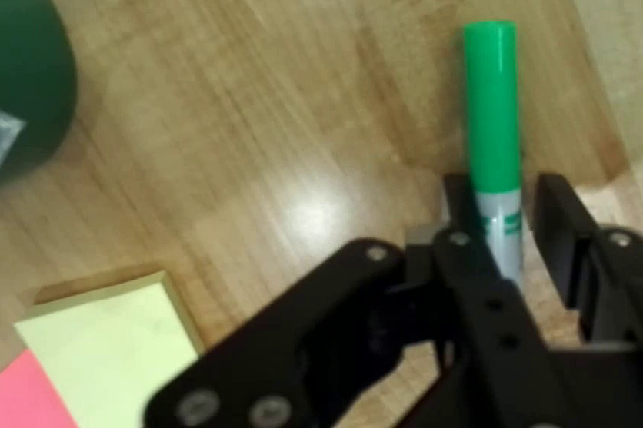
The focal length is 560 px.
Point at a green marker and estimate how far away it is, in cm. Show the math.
Pixel: (491, 37)
Edge pixels: (470, 153), (519, 152)
Size in the image = sqrt((519 - 470)**2 + (153 - 152)**2) = 49 px
Real size ~ 1.3 cm
Distance from the camera = focal length * real size / size in the image = 560 * 1.3 / 49 = 14.9 cm
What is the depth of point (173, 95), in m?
0.16
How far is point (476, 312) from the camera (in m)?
0.09
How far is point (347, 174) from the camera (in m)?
0.17
